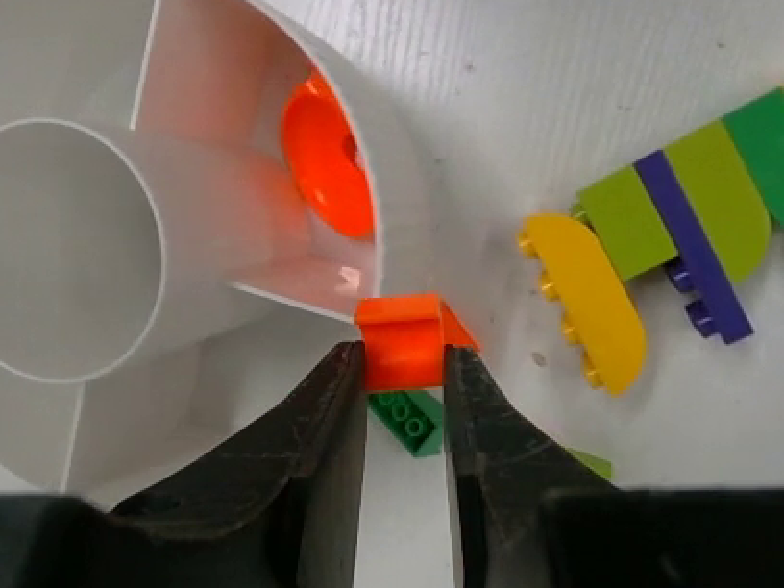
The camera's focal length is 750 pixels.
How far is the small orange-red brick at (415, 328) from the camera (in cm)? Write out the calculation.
Physical size ≈ 1.8 cm
Edge pixels: (413, 294), (421, 388)
Apparent size = √((421 - 413)² + (388 - 294)²) = 94 px
Distance from the camera = focal length × physical size / apparent size = 750 × 1.8 / 94 = 14.4 cm
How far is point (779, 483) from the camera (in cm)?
26.1
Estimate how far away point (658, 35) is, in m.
0.253
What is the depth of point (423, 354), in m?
0.141
